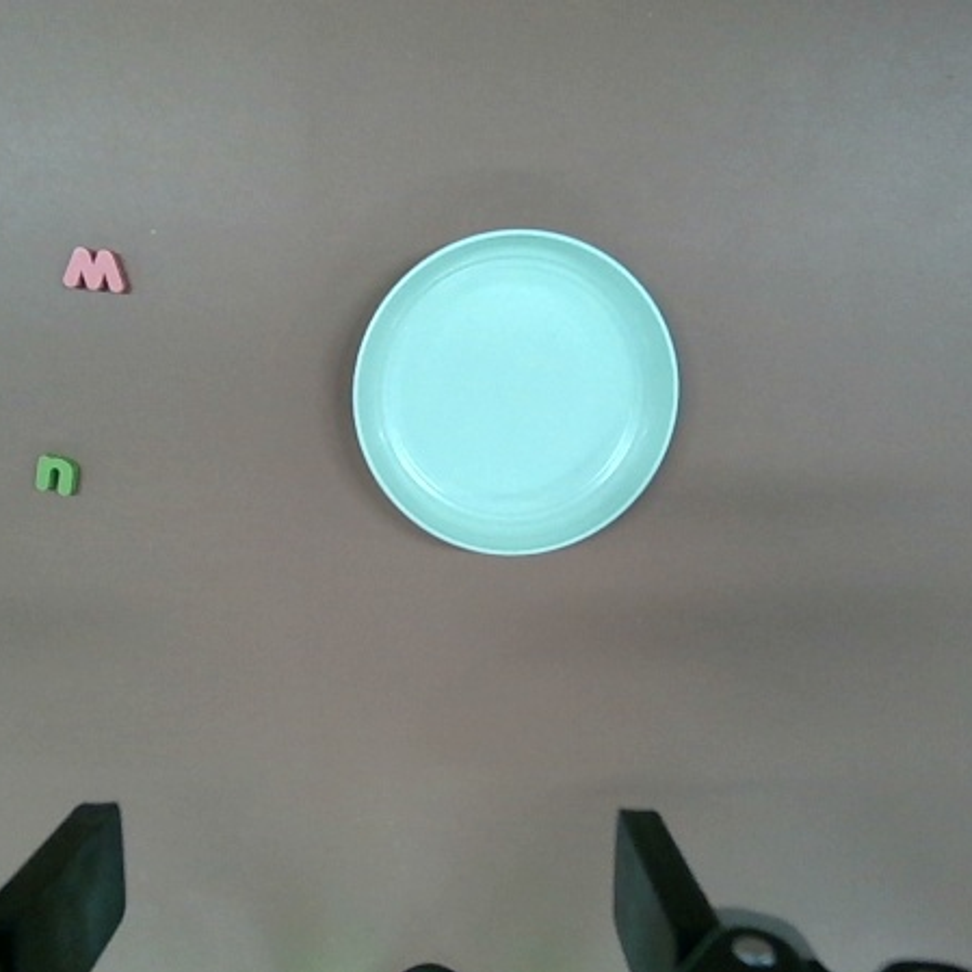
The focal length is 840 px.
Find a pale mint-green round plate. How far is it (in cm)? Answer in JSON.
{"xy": [516, 373], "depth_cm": 52.6}
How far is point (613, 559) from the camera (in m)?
0.561
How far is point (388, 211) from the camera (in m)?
0.503
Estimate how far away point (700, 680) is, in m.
0.583
